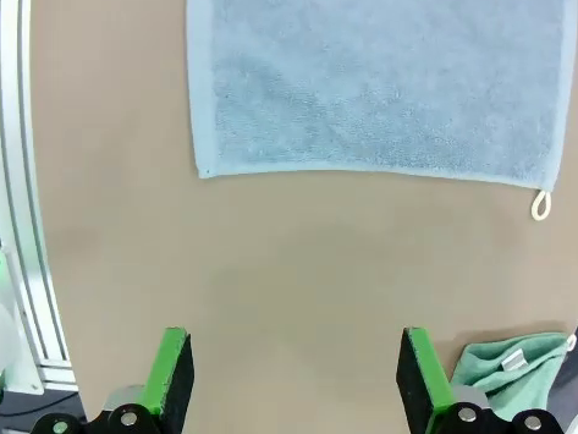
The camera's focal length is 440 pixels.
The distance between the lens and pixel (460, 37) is 33.2 cm.
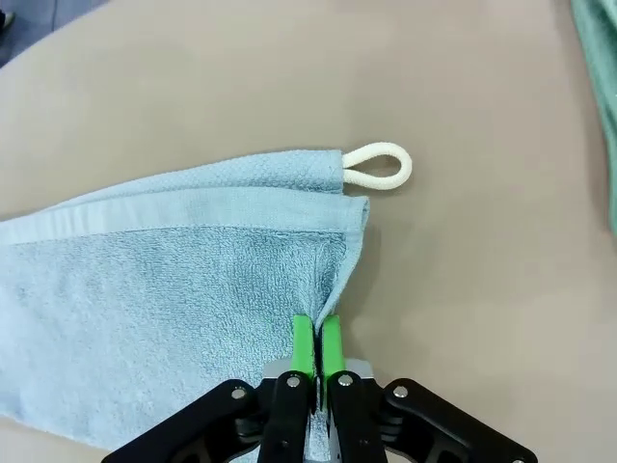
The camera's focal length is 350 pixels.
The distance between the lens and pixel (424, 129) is 15.0 cm.
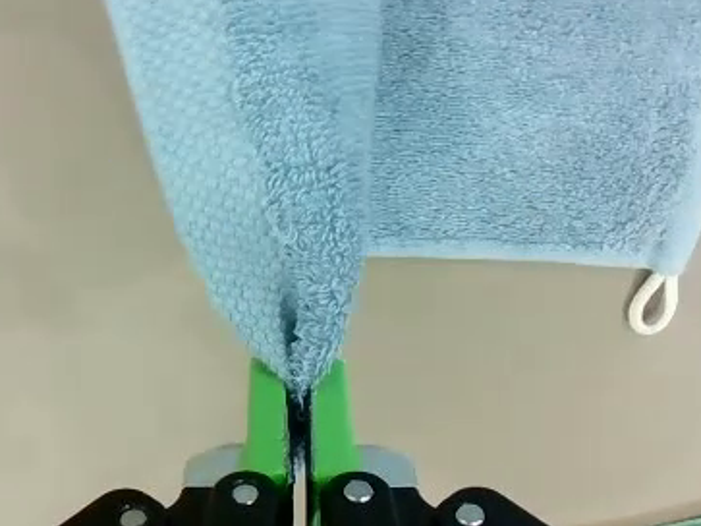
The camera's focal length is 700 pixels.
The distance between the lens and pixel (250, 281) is 14.0 cm.
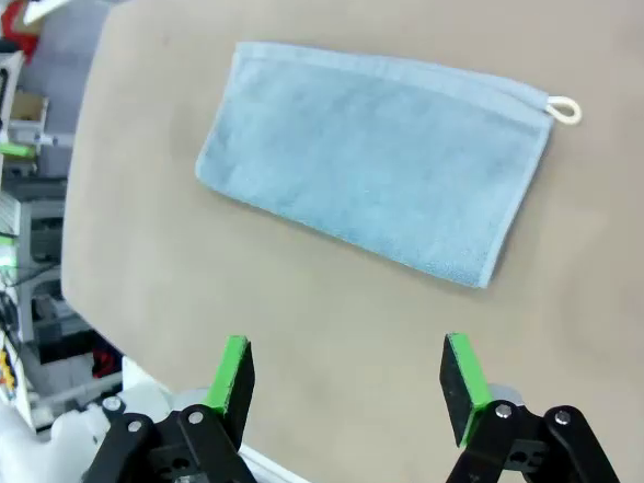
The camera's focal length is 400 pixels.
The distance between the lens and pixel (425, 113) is 33.5 cm.
